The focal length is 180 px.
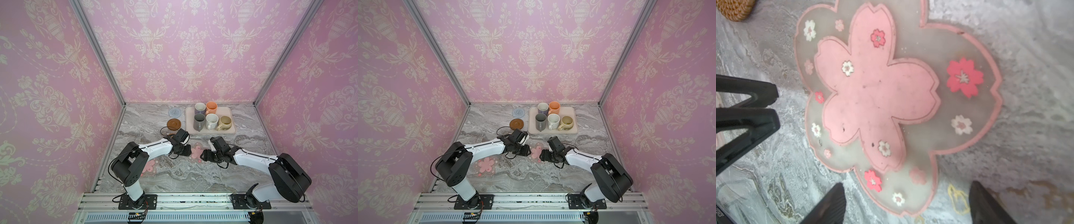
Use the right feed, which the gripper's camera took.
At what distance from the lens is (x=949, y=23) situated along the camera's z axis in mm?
85

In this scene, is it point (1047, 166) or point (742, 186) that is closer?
point (1047, 166)

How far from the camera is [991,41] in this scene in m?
0.08

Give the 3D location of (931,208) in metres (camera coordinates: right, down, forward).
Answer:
(0.023, 0.054, 0.117)

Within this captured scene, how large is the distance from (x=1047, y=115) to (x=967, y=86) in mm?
35

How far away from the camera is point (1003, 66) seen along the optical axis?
0.254ft

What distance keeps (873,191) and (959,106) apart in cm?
8.9

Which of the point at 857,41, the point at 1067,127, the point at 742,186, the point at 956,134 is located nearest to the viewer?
the point at 1067,127

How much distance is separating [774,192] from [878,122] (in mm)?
187

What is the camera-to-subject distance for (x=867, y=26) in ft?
0.36

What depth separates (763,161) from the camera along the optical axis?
0.761ft

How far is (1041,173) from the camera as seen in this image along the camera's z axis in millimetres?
81

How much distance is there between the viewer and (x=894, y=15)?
100mm

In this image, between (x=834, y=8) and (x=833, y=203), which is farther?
(x=834, y=8)

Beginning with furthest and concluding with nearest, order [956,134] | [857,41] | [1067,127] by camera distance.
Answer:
[857,41] → [956,134] → [1067,127]

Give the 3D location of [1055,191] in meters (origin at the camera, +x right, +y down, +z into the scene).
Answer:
(0.071, 0.032, 0.079)

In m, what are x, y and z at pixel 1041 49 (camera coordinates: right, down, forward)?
(0.061, -0.024, 0.069)

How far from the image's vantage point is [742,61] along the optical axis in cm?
20.9

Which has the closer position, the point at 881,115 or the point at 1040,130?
the point at 1040,130

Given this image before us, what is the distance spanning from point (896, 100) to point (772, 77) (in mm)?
143

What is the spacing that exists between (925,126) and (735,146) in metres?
0.11

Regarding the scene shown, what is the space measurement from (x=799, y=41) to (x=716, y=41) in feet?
0.57

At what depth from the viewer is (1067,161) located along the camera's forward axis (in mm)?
74
